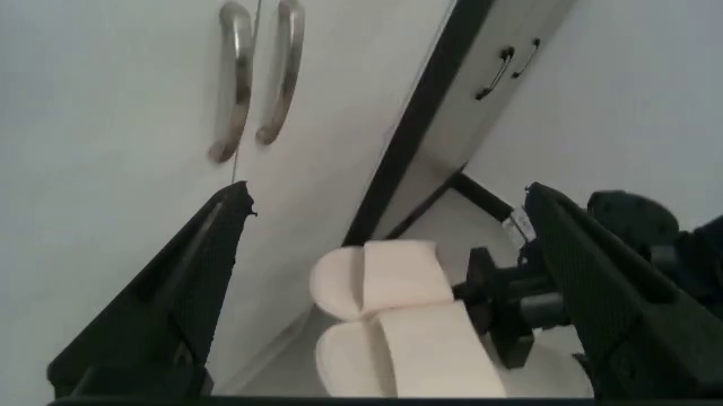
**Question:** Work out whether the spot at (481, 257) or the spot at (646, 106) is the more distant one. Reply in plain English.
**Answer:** Looks like the spot at (646, 106).

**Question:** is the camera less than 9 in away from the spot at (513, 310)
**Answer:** No.

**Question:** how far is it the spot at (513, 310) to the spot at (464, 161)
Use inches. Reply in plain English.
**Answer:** Roughly 36.1 in.

